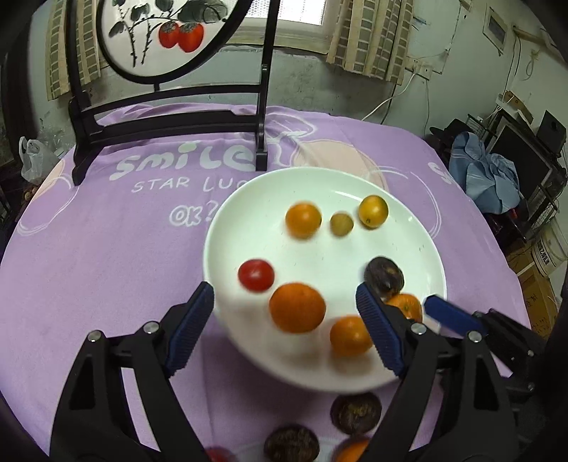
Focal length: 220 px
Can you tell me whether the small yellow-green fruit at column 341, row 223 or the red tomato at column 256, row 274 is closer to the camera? red tomato
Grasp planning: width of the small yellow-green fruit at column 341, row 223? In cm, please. 2.7
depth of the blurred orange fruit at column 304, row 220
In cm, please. 21.3
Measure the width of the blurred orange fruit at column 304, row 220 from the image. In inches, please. 1.4
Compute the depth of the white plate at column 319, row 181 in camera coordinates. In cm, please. 27.4
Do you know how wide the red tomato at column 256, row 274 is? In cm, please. 3.0
